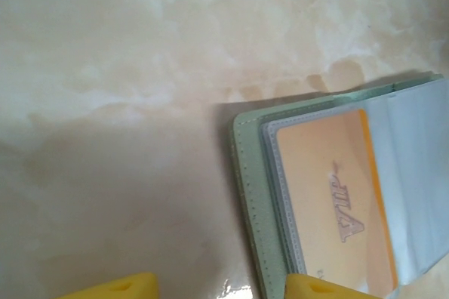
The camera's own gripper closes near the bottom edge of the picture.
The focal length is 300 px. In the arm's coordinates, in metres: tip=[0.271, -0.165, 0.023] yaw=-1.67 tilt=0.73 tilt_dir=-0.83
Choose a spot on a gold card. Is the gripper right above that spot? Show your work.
Gold card: pixel (327, 152)
Going straight down, the gripper lands at: (204, 278)
Error right in the image ≈ 0.046 m
Error up in the image ≈ 0.046 m
Image right, in the arm's axes = (cos(yaw), sin(yaw)) = (cos(-1.67), sin(-1.67)) = (-0.099, -0.995)
Image up, in the arm's axes = (-sin(yaw), cos(yaw)) = (0.995, -0.099)
Move = error right · image right + error up · image up = 0.046 · (-0.099, -0.995) + 0.046 · (0.995, -0.099) = (0.041, -0.050) m
New position = tip + move = (0.271, -0.165) + (0.041, -0.050) = (0.312, -0.215) m
Length of the move = √(0.041² + (-0.050)²) = 0.065 m
Lined up (within 0.02 m)? 0.065 ≥ 0.02, so no
